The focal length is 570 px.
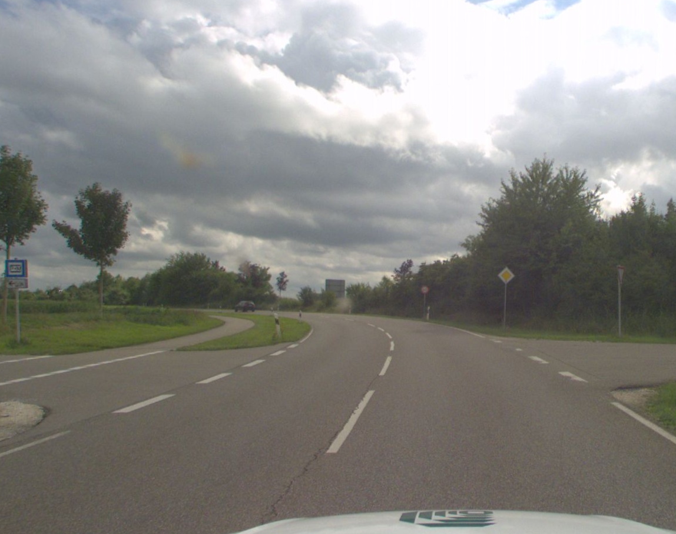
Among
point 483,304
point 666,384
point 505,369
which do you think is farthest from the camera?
point 483,304

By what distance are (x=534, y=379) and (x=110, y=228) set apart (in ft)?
87.9

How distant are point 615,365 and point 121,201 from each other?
89.6 feet

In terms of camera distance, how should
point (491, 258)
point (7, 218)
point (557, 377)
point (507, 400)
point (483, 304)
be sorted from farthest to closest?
point (483, 304), point (491, 258), point (7, 218), point (557, 377), point (507, 400)

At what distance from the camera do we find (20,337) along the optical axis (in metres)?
21.3

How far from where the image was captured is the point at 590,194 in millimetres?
30974

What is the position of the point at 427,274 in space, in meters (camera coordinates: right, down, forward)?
(8.20, 0.65, 49.76)

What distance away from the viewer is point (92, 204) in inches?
1243

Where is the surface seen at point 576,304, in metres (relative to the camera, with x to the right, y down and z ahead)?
(12.16, 1.86, 27.11)

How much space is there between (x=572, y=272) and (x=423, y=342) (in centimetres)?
1151

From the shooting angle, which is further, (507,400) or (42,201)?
(42,201)

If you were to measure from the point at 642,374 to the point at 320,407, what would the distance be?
21.1 ft

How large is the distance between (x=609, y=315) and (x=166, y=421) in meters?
22.1

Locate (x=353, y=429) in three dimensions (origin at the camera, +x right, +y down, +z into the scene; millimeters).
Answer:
(233, 1922, 6823)

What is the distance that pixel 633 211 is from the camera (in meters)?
28.6

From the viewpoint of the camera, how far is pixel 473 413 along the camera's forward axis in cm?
724

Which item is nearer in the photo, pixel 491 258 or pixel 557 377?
pixel 557 377

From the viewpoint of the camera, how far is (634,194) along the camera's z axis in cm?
2782

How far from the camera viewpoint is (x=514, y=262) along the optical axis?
101 feet

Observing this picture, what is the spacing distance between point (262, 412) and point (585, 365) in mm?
7378

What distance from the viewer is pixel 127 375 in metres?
13.6

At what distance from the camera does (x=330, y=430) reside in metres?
6.82

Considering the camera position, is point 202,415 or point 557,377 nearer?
point 202,415
